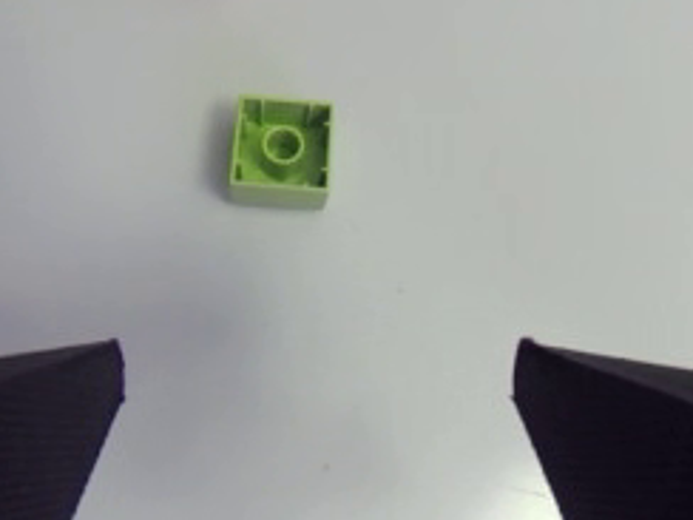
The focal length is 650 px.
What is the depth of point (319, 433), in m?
0.198
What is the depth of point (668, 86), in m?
0.260
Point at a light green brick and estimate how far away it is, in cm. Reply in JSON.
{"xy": [285, 126], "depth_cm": 21.0}
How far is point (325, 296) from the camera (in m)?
0.213
